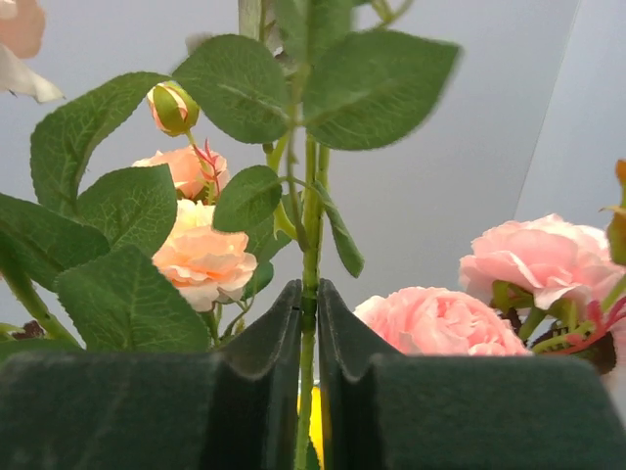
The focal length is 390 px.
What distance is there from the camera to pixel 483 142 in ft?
1.764

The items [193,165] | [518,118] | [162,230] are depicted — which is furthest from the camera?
[518,118]

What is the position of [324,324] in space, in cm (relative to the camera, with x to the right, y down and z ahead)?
(0.3, 2.3, 10.5)

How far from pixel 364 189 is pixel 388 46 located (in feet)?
1.518

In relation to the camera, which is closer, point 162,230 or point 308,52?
point 308,52

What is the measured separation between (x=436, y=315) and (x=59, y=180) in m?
0.135

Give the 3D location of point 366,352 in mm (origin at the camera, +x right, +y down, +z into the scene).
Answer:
(11, 24, 80)

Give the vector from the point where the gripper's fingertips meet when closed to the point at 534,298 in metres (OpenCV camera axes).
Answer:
(0.093, 0.005, 0.009)

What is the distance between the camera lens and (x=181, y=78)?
0.348ft

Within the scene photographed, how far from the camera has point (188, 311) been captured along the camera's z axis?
4.19 inches

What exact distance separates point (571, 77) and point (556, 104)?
35 mm

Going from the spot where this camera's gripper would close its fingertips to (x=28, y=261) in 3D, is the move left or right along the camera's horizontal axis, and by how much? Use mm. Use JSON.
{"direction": "left", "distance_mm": 81}

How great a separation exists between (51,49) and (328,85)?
1.657 feet

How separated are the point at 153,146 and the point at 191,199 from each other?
1.084 ft

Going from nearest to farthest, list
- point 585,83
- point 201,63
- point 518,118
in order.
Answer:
point 201,63, point 585,83, point 518,118

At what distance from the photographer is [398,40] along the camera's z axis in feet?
0.310

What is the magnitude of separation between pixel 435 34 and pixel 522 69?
12.9cm

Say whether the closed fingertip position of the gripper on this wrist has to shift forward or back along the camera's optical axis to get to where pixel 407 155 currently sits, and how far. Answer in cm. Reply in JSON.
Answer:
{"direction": "forward", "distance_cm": 38.9}

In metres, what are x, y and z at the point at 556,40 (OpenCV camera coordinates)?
(0.313, -0.256, 0.489)

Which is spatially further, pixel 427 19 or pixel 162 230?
pixel 427 19

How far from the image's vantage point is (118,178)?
4.98 inches

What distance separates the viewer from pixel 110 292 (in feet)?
0.332

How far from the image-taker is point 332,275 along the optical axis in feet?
1.975

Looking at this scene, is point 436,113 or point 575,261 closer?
point 575,261

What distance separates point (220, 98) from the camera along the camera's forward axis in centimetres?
10.7

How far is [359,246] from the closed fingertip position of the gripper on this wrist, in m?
0.444

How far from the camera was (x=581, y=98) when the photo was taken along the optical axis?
46.9 cm
